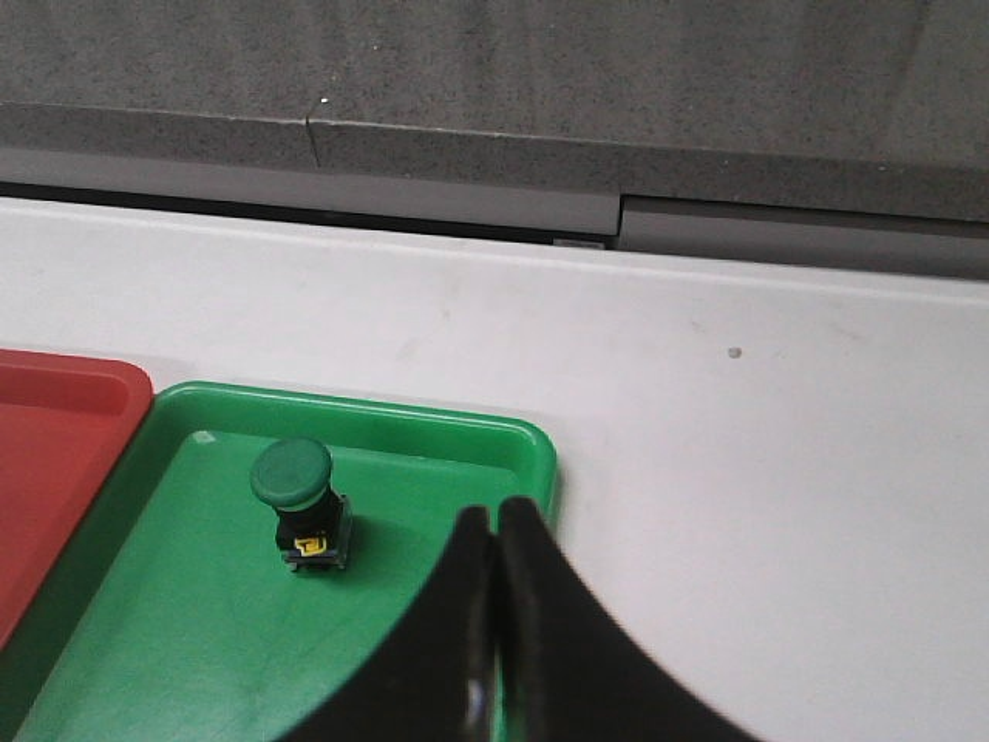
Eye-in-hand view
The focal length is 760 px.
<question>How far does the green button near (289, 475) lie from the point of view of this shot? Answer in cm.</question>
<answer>35.9 cm.</answer>
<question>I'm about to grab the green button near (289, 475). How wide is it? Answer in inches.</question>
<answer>1.5 in.</answer>
